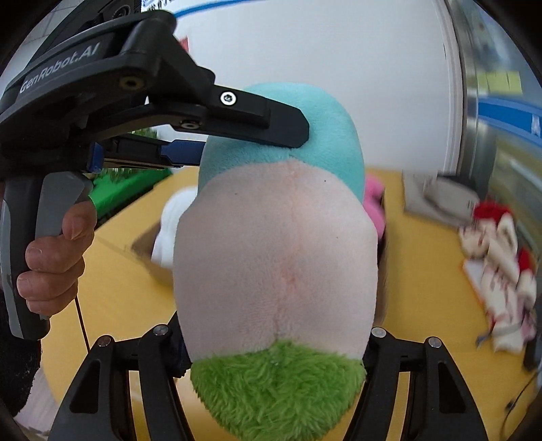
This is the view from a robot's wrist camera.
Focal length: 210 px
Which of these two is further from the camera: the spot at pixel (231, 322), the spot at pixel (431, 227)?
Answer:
That would be the spot at pixel (431, 227).
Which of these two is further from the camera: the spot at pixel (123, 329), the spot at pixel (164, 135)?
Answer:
That would be the spot at pixel (164, 135).
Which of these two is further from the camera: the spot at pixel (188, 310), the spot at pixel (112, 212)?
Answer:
That would be the spot at pixel (112, 212).
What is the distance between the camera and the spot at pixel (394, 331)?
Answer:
The depth is 0.255 m.
